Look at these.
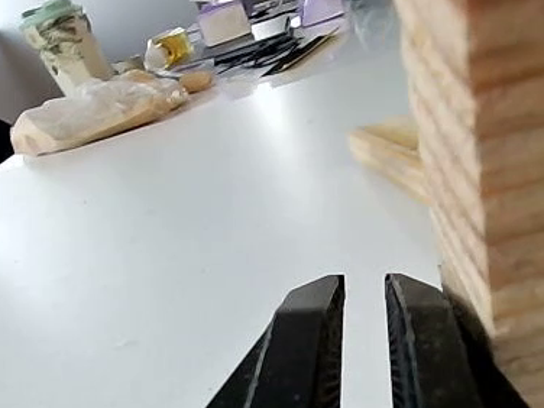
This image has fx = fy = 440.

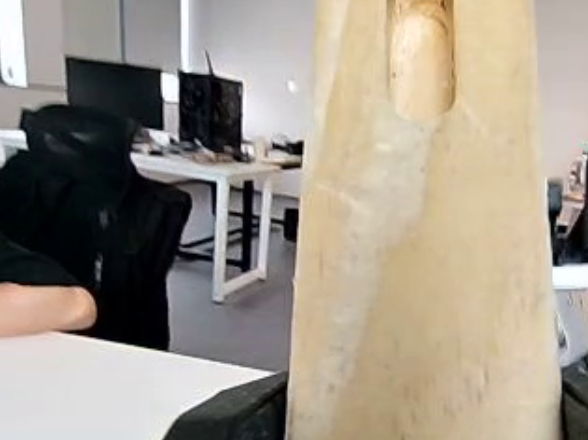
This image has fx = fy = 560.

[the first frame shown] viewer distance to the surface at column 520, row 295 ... 0.057 m.
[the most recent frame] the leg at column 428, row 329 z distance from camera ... 0.073 m.
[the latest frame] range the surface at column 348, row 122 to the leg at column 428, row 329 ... 0.033 m.
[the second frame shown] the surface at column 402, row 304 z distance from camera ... 0.075 m.
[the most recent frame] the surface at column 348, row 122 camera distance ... 0.087 m.
